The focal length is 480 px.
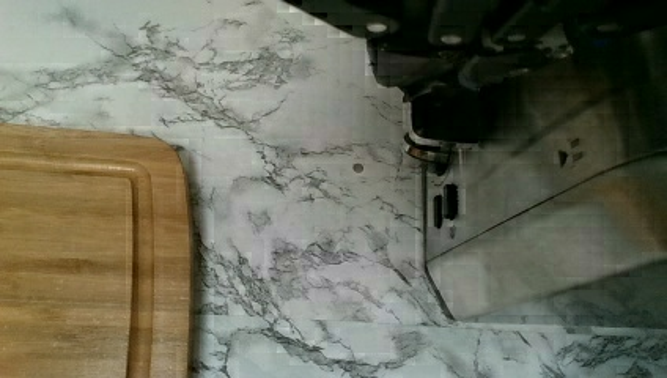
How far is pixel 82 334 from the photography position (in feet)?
0.71

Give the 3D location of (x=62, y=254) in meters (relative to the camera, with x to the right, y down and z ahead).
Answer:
(-0.130, 0.033, 0.227)

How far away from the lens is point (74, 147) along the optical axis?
0.24 meters

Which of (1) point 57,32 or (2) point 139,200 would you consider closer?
(2) point 139,200

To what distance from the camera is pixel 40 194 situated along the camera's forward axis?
0.770 feet

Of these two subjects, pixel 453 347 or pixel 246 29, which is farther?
pixel 246 29

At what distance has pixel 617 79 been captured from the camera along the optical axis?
0.411 ft

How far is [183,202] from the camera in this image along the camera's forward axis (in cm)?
24.3

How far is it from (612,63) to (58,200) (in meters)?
0.24

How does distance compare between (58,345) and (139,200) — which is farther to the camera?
(139,200)

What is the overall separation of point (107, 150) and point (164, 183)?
3.4 centimetres

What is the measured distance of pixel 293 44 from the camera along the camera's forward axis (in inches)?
12.01

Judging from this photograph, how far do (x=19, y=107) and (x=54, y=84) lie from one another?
2.2 cm

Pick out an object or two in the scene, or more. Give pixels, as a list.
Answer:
- black knob [444, 118]

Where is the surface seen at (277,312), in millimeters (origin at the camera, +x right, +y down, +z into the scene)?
(-33, 67, 252)

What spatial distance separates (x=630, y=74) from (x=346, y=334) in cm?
18.2

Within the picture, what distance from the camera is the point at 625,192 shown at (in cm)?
12.6

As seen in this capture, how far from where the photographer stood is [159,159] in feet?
0.82
